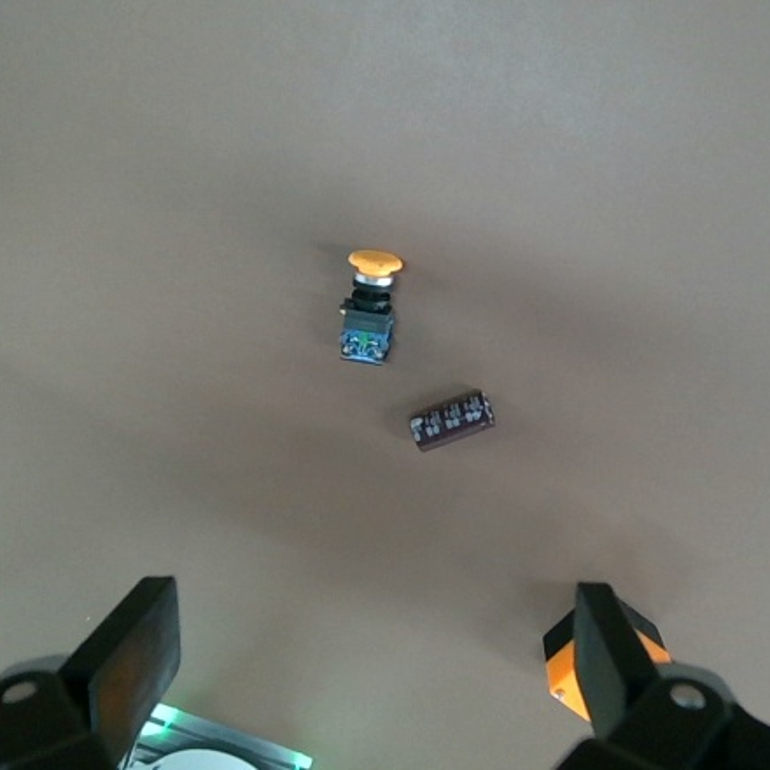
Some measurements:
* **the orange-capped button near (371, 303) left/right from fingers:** 1.1 in to the left
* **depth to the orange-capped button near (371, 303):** 19.4 in
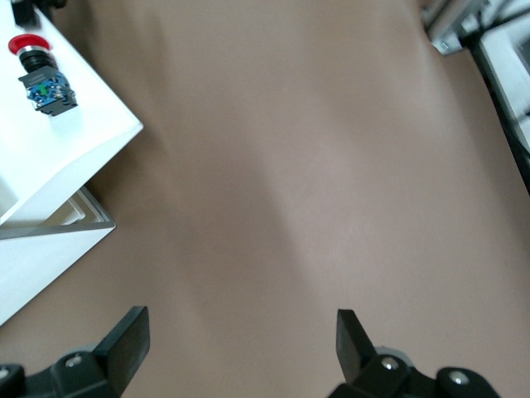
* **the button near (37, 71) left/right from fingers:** 8.9 in to the left
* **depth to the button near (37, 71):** 13.0 in
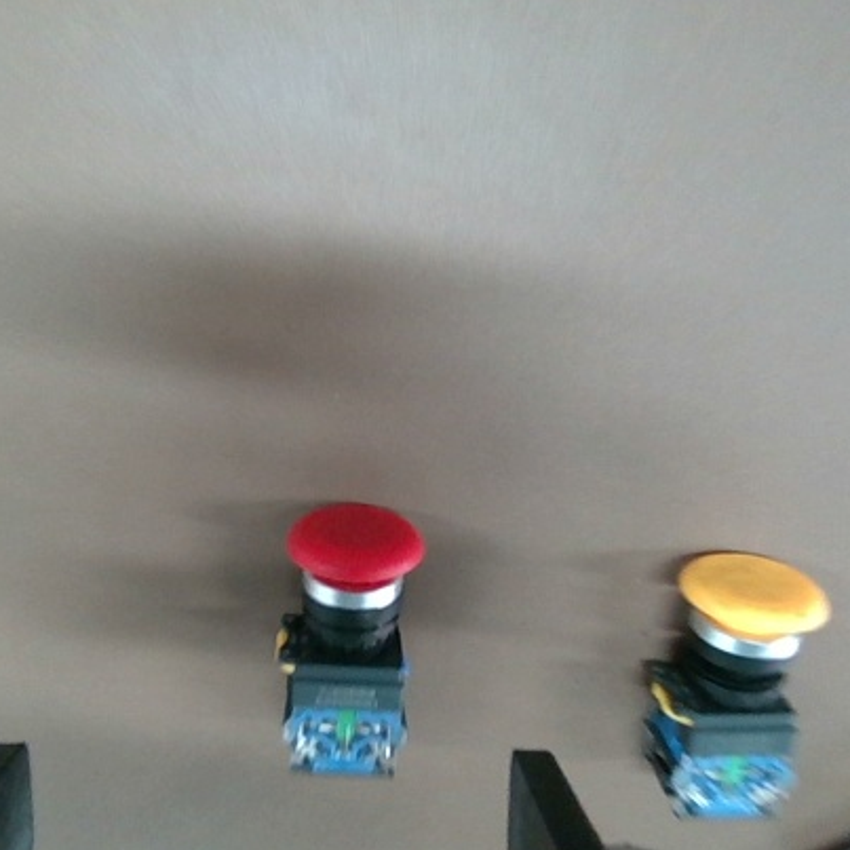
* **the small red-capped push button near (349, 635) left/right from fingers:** 0.6 in to the right
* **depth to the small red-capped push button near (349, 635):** 9.2 in
